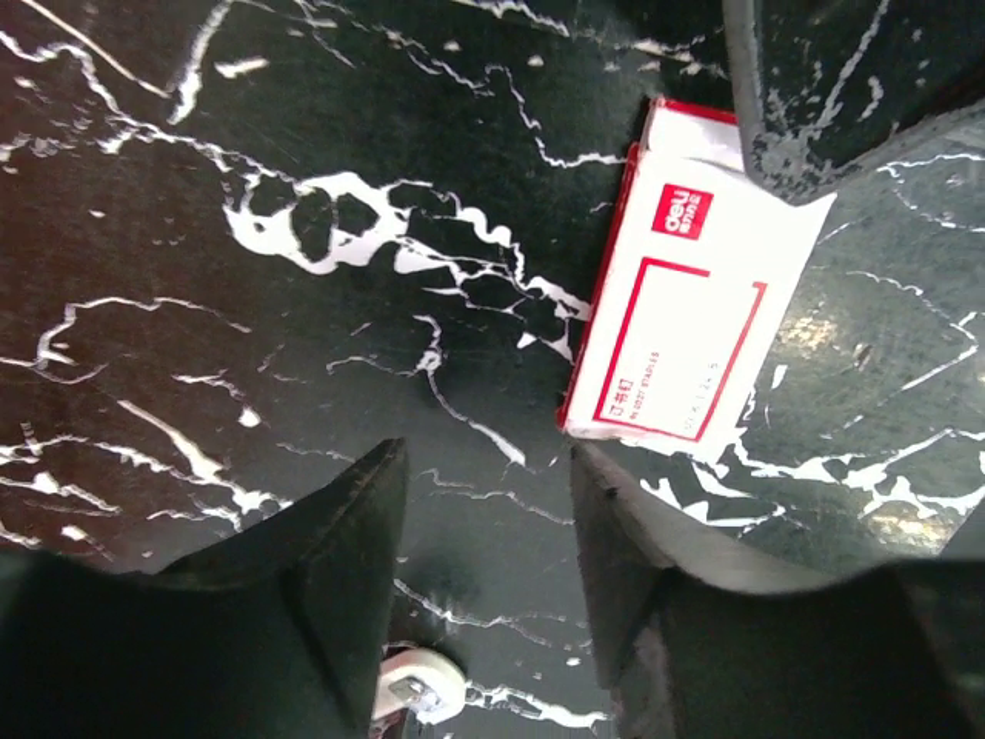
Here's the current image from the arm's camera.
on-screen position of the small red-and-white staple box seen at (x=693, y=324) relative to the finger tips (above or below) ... above
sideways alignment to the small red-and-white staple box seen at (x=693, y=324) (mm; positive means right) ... +45
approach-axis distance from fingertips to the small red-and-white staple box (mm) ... 11
